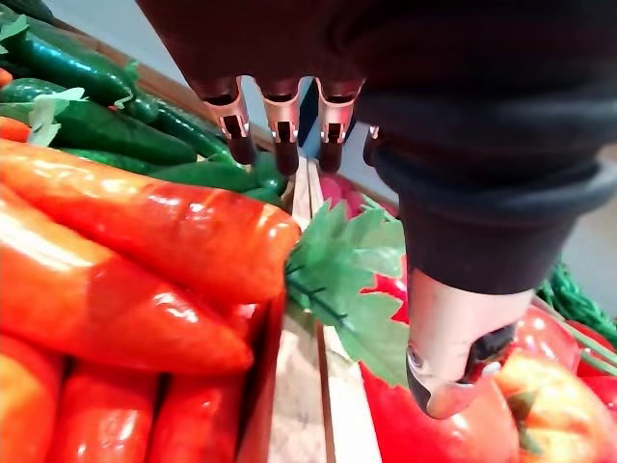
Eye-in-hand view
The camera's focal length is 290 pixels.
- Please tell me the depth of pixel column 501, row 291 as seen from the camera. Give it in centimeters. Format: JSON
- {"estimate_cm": 6.0}
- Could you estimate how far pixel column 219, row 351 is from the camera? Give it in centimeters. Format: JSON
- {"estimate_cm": 7.6}
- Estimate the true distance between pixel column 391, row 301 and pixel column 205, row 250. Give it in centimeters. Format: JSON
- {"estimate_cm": 6.8}
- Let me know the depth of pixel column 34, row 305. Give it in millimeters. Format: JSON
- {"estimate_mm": 64}
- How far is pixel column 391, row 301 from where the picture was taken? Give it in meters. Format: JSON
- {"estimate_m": 0.108}
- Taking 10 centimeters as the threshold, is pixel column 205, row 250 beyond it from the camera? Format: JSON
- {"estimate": false}
